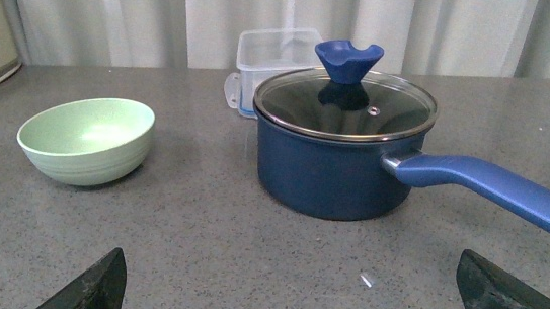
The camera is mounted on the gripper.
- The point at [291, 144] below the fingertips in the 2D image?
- No.
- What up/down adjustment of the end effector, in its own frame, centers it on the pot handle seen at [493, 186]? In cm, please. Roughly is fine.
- Move 7 centimetres down.
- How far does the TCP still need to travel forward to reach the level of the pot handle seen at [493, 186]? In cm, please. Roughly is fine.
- About 14 centimetres.
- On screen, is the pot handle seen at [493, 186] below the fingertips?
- No.
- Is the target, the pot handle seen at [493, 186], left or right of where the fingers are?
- Right, no doubt.
